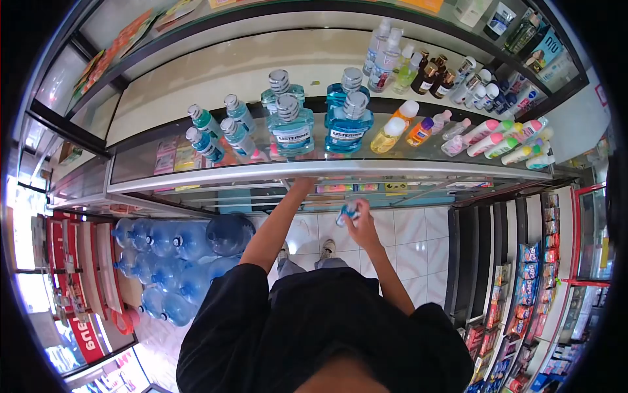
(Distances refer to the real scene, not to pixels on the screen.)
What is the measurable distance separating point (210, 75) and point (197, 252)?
1.042 meters

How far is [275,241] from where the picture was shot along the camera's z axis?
416 mm

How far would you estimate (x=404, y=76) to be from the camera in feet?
1.076

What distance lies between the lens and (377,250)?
0.495m

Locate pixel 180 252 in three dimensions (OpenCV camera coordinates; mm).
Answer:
(-853, 330, 1043)

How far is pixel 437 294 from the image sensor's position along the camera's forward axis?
1.331 meters

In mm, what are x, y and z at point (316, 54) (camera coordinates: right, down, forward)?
(4, -356, 395)

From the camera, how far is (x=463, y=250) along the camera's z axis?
3.935ft

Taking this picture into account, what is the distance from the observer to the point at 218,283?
30.9 centimetres

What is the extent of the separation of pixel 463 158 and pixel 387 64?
1.117 feet

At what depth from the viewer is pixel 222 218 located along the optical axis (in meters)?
1.109

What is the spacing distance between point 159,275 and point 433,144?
1.576 metres

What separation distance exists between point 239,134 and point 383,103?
354mm

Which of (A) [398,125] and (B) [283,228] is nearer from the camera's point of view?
(A) [398,125]

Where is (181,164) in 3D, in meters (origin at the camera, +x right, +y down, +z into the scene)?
(-0.502, -0.137, 0.629)

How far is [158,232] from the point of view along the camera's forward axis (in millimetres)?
1099

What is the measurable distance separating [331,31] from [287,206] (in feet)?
1.660

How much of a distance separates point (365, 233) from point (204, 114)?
0.473 metres

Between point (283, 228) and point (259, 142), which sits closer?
point (283, 228)

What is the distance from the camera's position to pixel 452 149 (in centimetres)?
38.9

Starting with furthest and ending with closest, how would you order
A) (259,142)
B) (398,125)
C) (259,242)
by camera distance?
1. (259,142)
2. (259,242)
3. (398,125)

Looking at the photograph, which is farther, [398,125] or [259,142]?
[259,142]

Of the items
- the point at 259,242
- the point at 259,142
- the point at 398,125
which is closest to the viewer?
the point at 398,125
